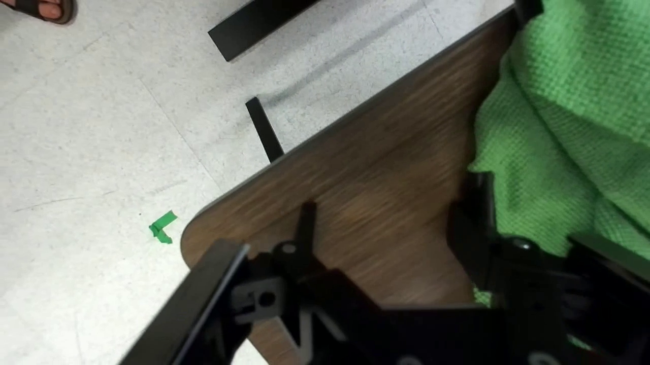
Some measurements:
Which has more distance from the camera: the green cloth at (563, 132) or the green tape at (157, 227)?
the green tape
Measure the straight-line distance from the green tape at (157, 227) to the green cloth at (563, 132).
approximately 35.8 inches
